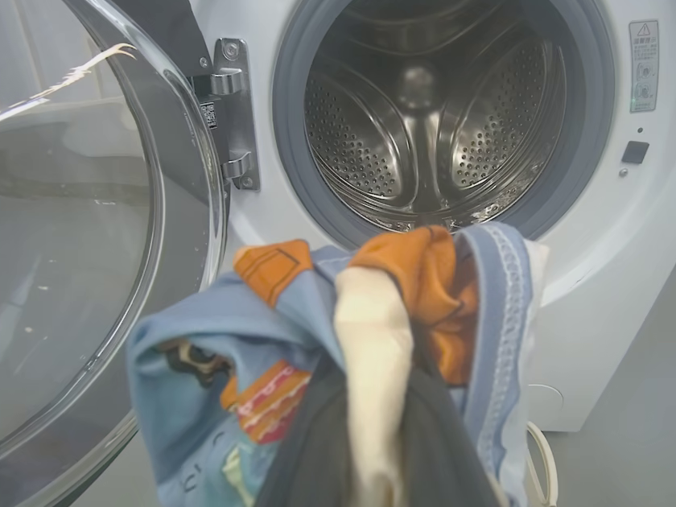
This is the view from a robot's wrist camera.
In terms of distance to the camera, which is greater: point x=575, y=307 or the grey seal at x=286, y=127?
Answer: Point x=575, y=307.
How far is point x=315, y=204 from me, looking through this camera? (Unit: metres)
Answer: 0.425 metres.
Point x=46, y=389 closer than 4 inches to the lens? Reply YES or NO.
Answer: NO.
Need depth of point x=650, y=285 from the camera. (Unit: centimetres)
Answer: 41.3 centimetres.
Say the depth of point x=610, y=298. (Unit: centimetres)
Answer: 42.7 centimetres.
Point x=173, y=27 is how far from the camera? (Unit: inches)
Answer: 10.8 inches.
